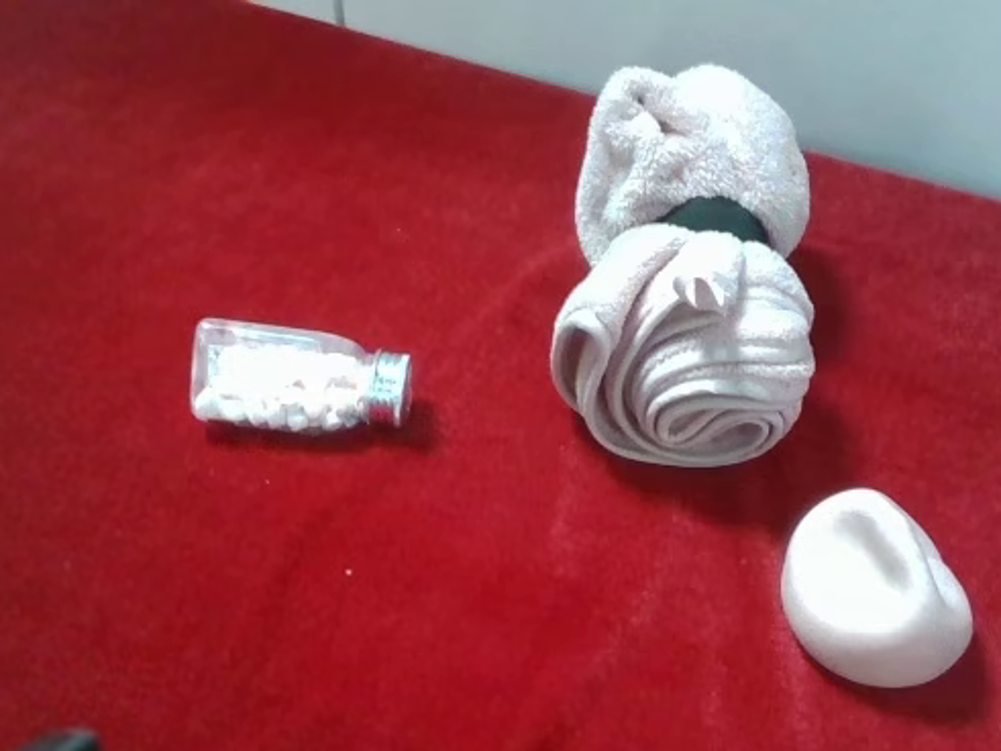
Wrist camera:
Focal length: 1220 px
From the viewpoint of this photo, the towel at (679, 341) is 46.4 cm away.
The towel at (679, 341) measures 9.9 cm across.
